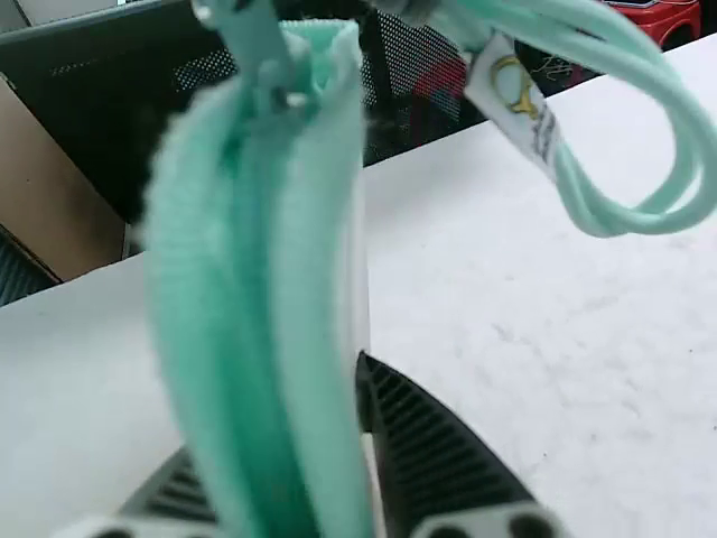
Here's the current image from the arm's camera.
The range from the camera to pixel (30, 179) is 94.1 cm.
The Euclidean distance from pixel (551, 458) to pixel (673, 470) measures 5.0 cm.
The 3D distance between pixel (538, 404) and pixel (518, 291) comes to 7.9 cm.
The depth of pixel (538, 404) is 25.9 cm.
